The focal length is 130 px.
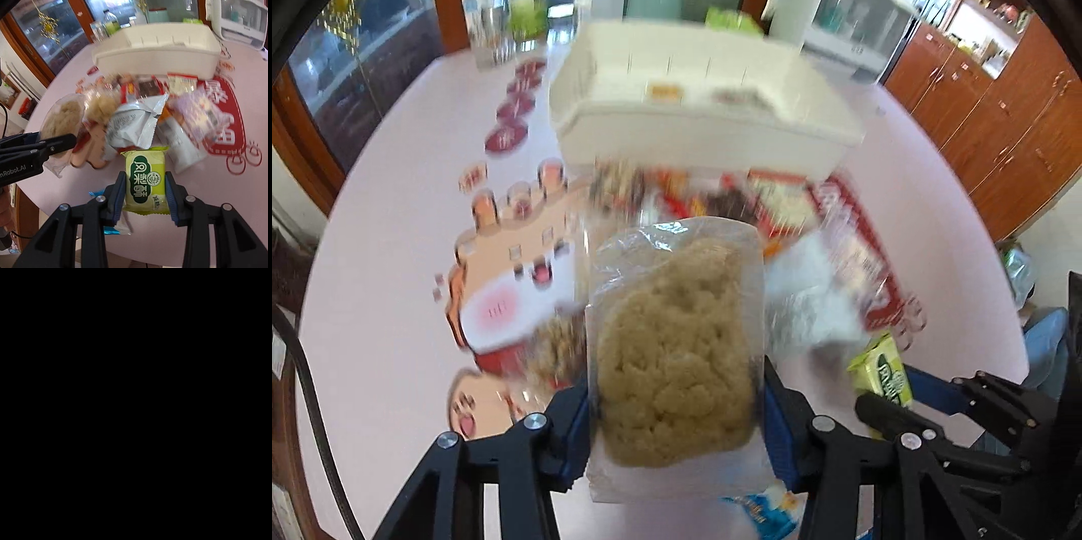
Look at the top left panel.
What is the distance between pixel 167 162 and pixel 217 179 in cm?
8.5

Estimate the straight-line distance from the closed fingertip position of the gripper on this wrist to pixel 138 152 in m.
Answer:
0.030

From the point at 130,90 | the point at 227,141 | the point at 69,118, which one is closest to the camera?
the point at 69,118

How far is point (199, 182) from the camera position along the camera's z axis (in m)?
0.157

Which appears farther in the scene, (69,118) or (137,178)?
(69,118)

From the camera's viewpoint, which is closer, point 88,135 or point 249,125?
point 249,125

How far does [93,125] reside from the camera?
0.876ft

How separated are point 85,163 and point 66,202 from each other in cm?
9.3

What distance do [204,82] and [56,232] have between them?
0.330 metres

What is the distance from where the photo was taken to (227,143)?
6.58 inches

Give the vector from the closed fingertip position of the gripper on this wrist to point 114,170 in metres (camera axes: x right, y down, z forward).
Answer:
(-0.046, 0.016, 0.079)

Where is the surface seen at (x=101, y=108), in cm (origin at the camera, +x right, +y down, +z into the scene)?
(-6.4, -5.0, 23.6)

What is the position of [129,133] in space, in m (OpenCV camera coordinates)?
(-0.004, 0.000, 0.123)

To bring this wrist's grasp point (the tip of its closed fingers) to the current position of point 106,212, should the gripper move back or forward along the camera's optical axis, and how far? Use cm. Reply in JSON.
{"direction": "back", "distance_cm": 6.0}

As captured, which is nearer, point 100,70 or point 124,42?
point 100,70

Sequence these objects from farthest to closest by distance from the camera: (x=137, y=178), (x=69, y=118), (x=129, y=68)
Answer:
(x=129, y=68), (x=69, y=118), (x=137, y=178)

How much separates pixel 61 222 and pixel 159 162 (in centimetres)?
9.2

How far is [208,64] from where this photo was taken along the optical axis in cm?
19.6

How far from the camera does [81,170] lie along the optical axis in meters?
0.224

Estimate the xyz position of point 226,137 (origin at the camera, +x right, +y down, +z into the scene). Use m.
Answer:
(0.156, 0.003, 0.172)

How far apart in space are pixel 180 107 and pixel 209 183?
0.420 ft

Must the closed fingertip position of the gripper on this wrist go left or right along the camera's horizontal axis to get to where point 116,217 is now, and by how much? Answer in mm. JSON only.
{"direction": "left", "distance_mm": 24}

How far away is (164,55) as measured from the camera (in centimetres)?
21.9

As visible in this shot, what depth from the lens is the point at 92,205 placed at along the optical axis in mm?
68

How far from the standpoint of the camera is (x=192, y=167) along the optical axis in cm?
17.0

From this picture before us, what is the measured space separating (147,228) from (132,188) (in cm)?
10.1

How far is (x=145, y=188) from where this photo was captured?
0.336 feet
